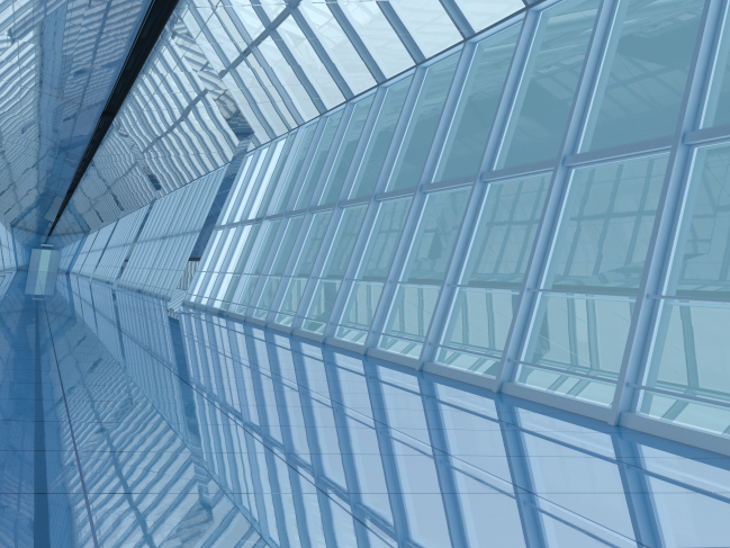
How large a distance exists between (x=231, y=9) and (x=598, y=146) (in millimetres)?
31325

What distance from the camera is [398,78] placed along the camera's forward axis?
55.1 feet

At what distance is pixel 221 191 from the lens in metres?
24.7

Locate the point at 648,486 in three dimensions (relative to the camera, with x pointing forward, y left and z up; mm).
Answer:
(5315, -1434, -1017)

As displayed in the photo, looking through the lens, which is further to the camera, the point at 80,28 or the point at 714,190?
the point at 714,190

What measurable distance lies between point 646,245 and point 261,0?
108 ft

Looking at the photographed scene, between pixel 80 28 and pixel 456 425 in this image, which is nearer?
pixel 456 425

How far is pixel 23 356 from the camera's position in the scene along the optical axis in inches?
395

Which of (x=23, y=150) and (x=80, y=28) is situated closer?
(x=80, y=28)

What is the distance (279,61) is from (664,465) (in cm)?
935

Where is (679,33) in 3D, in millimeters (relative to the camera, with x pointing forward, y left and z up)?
(43635, -14923, 10982)

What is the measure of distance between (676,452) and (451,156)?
28265 mm

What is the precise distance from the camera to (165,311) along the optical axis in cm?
2338

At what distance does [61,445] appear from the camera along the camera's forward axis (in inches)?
211

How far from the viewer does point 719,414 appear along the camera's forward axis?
42883 millimetres

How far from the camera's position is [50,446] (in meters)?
5.31

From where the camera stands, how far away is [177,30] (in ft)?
36.2

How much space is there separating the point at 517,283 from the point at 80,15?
84.4 feet

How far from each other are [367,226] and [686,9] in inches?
1359

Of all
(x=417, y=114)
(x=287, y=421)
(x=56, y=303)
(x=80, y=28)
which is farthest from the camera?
(x=417, y=114)

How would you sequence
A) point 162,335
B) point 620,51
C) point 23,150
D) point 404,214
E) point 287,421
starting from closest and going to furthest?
point 287,421 < point 162,335 < point 23,150 < point 404,214 < point 620,51

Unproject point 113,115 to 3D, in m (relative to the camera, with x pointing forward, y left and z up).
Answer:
(18.21, 4.81, 2.95)

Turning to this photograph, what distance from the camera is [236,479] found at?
4.79 m
